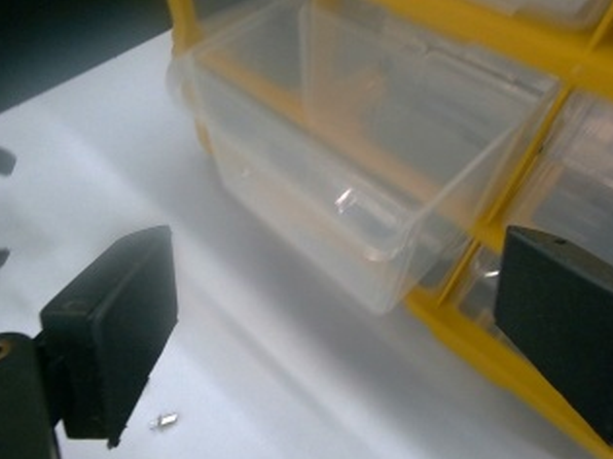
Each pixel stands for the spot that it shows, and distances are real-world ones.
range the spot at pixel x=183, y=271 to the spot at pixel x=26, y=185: 19 centimeters.
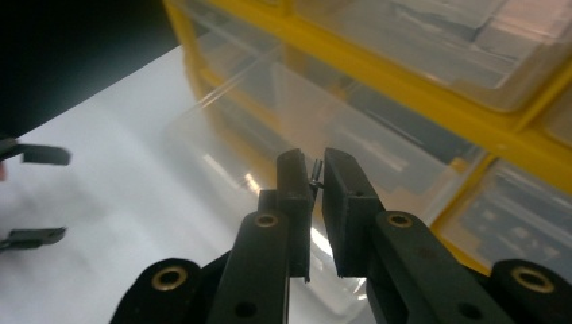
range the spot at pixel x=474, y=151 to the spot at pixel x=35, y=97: 54 centimeters.
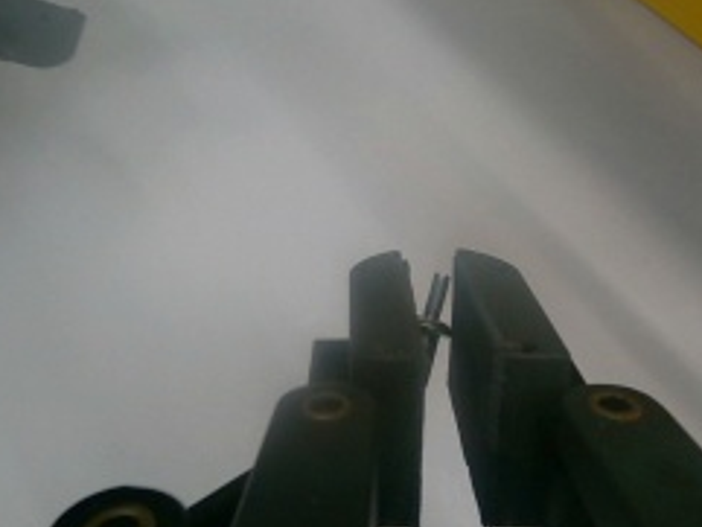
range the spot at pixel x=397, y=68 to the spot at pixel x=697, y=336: 14 centimeters.
